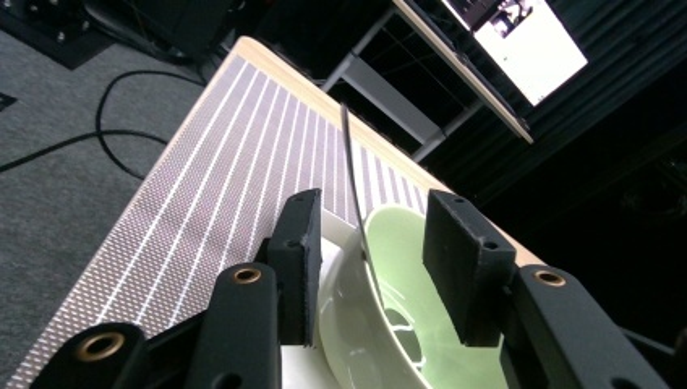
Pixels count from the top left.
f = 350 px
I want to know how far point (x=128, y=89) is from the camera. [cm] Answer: Roughly 118.6 cm from the viewpoint.
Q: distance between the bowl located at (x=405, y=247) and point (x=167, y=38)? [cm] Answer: Just about 152.0 cm.
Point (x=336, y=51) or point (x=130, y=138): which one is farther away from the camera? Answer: Point (x=336, y=51) is more distant.
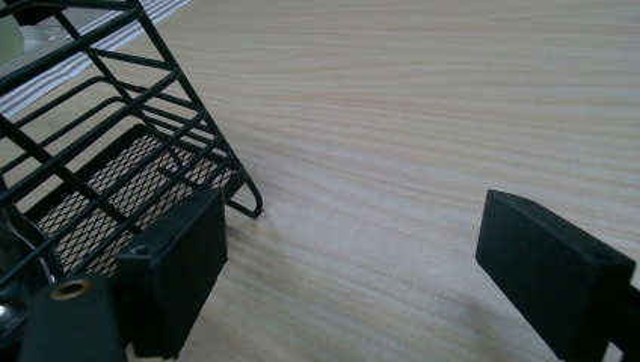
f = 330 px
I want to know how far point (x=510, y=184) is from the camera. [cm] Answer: Roughly 13.5 cm from the viewpoint.
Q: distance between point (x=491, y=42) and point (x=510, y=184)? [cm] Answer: Just about 11.6 cm.
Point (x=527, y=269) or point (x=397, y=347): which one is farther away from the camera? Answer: Point (x=397, y=347) is more distant.
